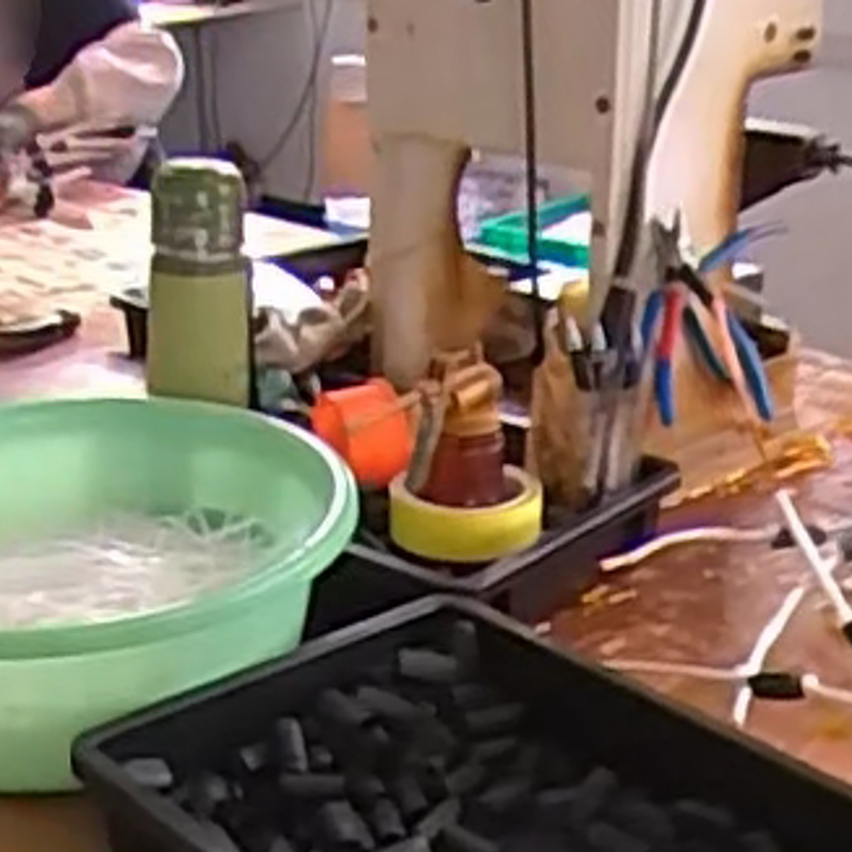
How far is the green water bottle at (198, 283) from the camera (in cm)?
110.0
